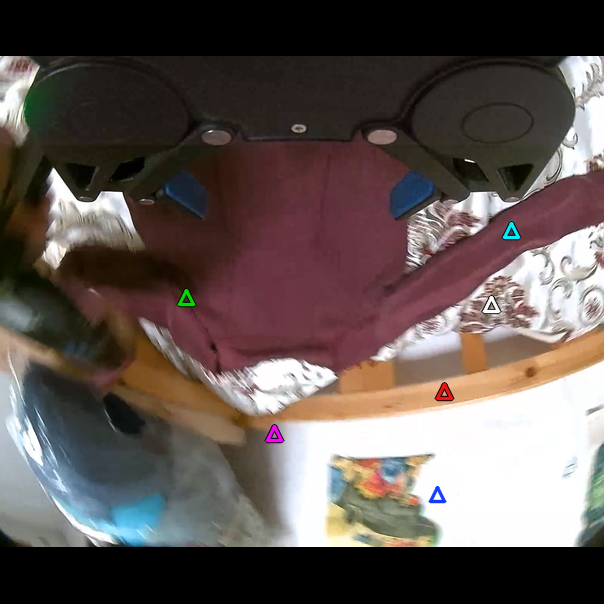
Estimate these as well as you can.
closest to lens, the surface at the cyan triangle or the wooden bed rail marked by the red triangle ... the surface at the cyan triangle
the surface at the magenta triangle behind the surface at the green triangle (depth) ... 23.9 centimetres
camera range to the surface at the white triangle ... 43.7 centimetres
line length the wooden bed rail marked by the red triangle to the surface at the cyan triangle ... 32.9 centimetres
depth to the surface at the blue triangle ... 41.6 centimetres
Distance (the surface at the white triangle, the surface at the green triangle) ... 53.4 centimetres
